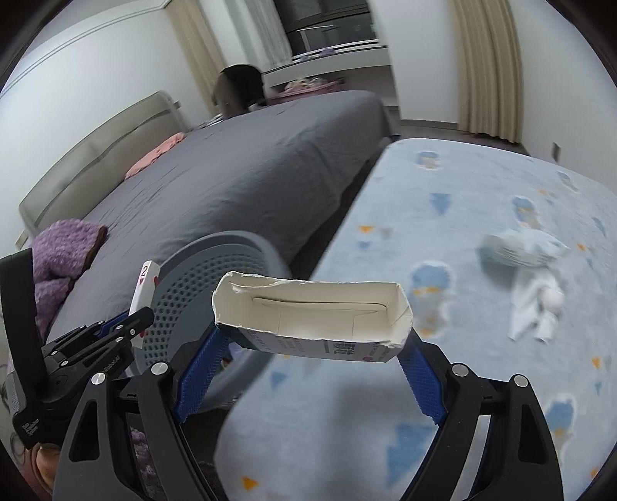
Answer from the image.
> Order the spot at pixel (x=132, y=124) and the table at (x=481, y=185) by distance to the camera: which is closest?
the table at (x=481, y=185)
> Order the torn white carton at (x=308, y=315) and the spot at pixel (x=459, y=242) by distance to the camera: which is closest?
the torn white carton at (x=308, y=315)
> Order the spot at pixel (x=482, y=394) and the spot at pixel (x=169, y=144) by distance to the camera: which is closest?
the spot at pixel (x=482, y=394)
